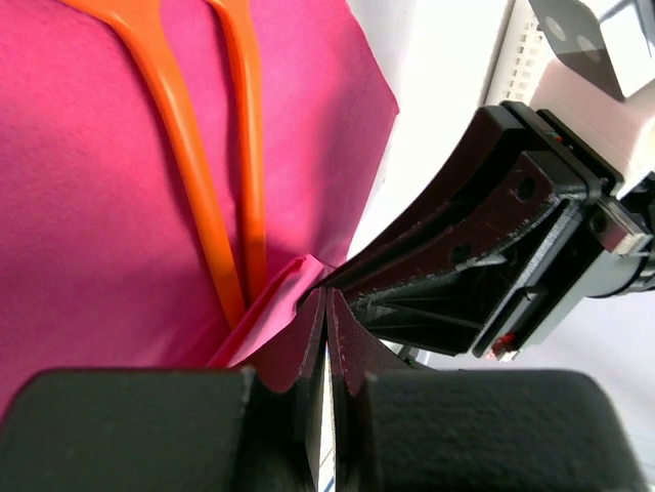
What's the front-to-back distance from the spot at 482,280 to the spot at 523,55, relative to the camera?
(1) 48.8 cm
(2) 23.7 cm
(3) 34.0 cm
2
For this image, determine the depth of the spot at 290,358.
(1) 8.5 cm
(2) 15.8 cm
1
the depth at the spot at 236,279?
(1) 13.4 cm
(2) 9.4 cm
1
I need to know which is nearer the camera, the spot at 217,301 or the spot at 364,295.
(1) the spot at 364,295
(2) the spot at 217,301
2
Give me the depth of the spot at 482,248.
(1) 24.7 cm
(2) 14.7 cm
2
